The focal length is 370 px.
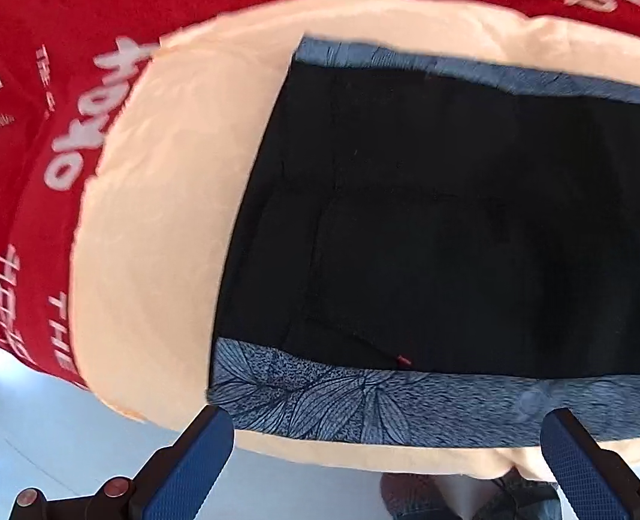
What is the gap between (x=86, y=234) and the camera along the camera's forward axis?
402 mm

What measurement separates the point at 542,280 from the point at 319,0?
412 millimetres

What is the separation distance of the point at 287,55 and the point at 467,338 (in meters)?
0.348

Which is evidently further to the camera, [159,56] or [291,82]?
[159,56]

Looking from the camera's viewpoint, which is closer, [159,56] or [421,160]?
[421,160]

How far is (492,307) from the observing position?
253mm

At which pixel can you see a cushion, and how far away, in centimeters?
[154, 229], 35.9 centimeters

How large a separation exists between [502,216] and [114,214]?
404mm

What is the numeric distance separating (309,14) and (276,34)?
0.047 m

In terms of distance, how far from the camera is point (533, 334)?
0.789 ft

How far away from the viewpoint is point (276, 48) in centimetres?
38.1

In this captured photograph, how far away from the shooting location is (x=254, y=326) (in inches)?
11.22

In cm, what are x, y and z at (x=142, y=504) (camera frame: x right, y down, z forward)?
(-4.4, 5.3, 6.4)

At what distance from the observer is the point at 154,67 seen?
0.448m

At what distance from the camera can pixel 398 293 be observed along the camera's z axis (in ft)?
0.888

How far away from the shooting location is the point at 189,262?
34.0cm

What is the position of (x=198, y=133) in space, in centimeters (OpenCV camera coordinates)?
(-13.6, -13.8, 37.3)

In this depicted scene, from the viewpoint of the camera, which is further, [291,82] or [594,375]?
[291,82]
